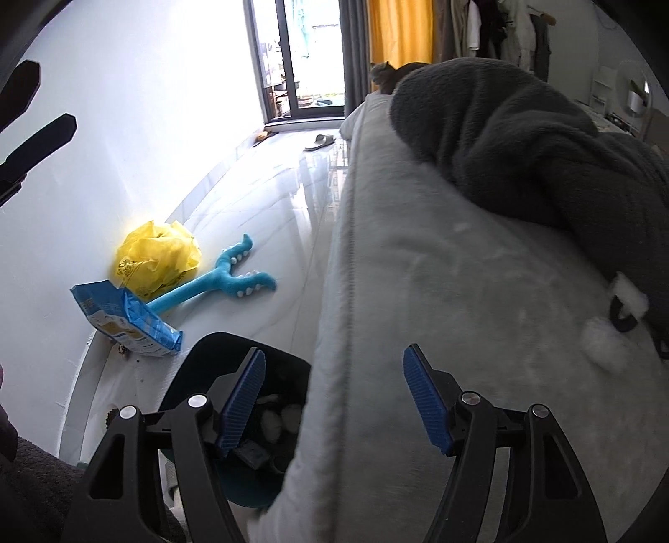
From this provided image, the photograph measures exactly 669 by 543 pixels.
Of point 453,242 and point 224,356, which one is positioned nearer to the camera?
point 453,242

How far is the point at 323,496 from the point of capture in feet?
0.343

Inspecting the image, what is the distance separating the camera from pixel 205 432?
0.064 metres

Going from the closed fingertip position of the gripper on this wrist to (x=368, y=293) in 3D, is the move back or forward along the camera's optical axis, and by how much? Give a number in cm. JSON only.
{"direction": "forward", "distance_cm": 7.0}

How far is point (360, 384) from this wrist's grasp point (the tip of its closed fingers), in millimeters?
36

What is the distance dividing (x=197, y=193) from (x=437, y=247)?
1.347 meters

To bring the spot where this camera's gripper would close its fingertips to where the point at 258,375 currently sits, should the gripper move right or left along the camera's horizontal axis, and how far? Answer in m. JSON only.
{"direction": "left", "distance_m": 0.035}

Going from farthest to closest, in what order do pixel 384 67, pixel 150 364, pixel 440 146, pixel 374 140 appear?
1. pixel 384 67
2. pixel 150 364
3. pixel 374 140
4. pixel 440 146

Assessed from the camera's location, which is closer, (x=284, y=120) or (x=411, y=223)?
(x=411, y=223)

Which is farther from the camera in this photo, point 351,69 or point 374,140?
point 351,69

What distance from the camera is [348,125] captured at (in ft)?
3.511

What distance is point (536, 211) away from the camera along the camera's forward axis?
235 millimetres

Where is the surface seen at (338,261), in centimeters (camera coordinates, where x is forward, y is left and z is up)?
(24.4, -0.4, 1.9)

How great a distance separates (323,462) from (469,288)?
15.9 centimetres

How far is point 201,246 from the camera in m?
0.963

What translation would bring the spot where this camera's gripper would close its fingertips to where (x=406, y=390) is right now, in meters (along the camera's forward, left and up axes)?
(0.008, -0.042, -0.028)

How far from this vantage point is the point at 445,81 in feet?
0.739

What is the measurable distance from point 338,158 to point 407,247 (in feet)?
4.412

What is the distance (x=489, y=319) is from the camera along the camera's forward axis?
15.9 centimetres

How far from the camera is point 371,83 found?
4.346 ft

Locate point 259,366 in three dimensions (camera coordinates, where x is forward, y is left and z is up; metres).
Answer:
(0.111, 0.034, -0.039)

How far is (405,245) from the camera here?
0.220m

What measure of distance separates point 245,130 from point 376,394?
202.3 centimetres

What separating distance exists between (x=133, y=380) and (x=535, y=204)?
1.034 metres

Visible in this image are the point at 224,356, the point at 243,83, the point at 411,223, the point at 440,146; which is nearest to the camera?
the point at 411,223

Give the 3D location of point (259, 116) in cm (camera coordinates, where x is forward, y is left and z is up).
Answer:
(178.4, 62.4, 140.1)

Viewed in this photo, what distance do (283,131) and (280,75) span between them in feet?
1.813
